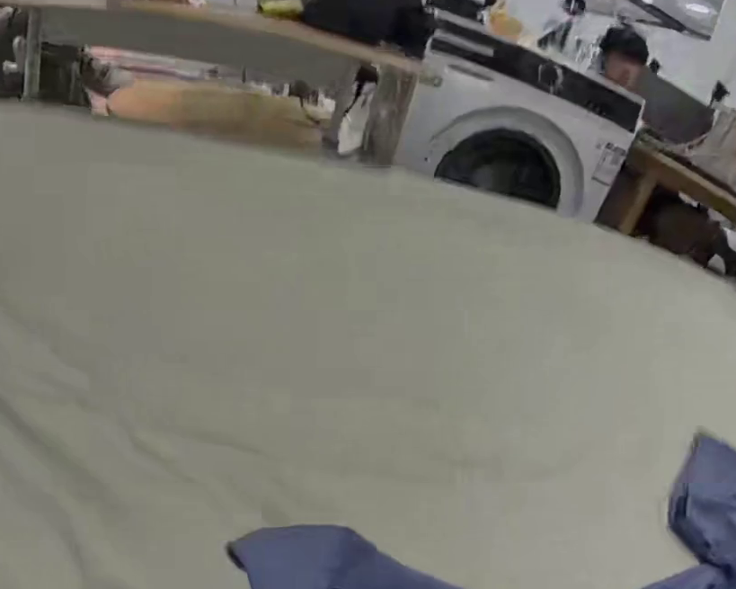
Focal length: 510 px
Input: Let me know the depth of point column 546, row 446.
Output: Estimated at 36.5 centimetres.
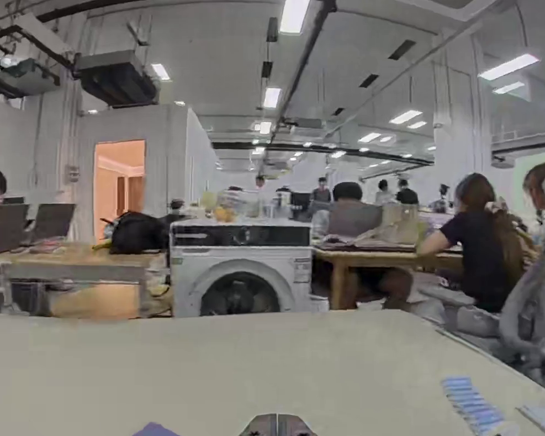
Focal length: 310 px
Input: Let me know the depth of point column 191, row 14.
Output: Estimated at 535.6 centimetres.
